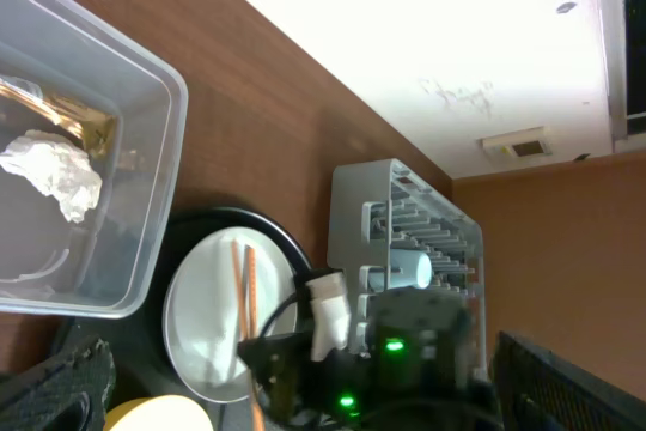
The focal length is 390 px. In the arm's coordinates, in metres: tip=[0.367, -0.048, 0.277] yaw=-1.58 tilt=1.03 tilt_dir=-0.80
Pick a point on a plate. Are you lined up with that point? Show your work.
Plate: pixel (201, 331)
Spot straight below the gripper: (36, 313)
Offset right in the image: about 0.182 m
Offset up in the image: about -0.027 m
Image right, in the arm's axes = (cos(yaw), sin(yaw)) = (cos(-1.58), sin(-1.58)) = (-0.009, -1.000)
Image up, in the arm's axes = (-sin(yaw), cos(yaw)) = (1.000, -0.009)
Move = offset right * image right + offset up * image up = 0.182 * (-0.009, -1.000) + (-0.027) * (1.000, -0.009) = (-0.029, -0.182) m
Target = tip + move = (0.367, -0.048) + (-0.029, -0.182) = (0.338, -0.230) m
Length of the move = sqrt((-0.029)^2 + (-0.182)^2) = 0.184 m
Lined up (within 0.02 m)? 0.184 >= 0.02, so no
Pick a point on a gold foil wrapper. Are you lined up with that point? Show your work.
Gold foil wrapper: pixel (86, 123)
Spot straight below the gripper: (36, 313)
Offset right in the image: about 0.034 m
Offset up in the image: about 0.145 m
Image right, in the arm's axes = (cos(yaw), sin(yaw)) = (cos(-1.58), sin(-1.58)) = (-0.009, -1.000)
Image up, in the arm's axes = (-sin(yaw), cos(yaw)) = (1.000, -0.009)
Move = offset right * image right + offset up * image up = 0.034 * (-0.009, -1.000) + 0.145 * (1.000, -0.009) = (0.145, -0.035) m
Target = tip + move = (0.367, -0.048) + (0.145, -0.035) = (0.512, -0.083) m
Length of the move = sqrt(0.145^2 + (-0.035)^2) = 0.149 m
Lined up (within 0.02 m)? 0.149 >= 0.02, so no
